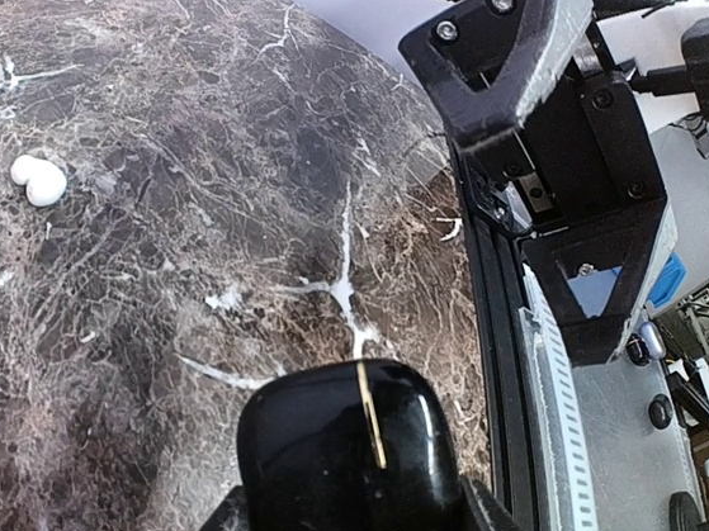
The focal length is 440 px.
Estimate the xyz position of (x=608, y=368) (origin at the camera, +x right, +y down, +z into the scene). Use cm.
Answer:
(28.0, 11.2, 41.6)

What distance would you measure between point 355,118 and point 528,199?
230 mm

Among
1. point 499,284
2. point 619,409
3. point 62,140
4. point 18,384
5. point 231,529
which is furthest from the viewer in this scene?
point 619,409

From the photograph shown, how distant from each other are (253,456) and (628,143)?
157 mm

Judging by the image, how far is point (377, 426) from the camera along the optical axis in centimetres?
7.7

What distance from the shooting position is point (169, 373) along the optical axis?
15.0 centimetres

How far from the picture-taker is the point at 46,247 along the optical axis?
14.2cm

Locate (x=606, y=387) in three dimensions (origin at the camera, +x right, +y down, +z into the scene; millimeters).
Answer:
(261, 124, 387)

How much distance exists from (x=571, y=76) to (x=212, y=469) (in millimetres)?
194

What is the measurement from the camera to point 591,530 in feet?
0.797

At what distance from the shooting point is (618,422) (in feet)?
1.185

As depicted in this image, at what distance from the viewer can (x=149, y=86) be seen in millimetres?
230

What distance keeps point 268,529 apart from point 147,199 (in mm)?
162

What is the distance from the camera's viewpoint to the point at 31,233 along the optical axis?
14.0 centimetres

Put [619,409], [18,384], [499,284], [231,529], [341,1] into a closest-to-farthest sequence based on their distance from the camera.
[231,529] → [18,384] → [499,284] → [619,409] → [341,1]

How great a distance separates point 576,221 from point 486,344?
0.469ft

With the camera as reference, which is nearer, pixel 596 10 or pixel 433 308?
pixel 596 10

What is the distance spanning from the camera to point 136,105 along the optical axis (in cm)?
21.5

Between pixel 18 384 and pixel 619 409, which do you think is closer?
pixel 18 384

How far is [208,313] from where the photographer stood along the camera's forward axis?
17.6cm

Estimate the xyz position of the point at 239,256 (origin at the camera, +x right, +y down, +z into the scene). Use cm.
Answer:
(-5.5, -0.4, 20.3)

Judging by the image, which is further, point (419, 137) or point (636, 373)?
point (636, 373)

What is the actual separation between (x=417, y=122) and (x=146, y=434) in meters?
0.419
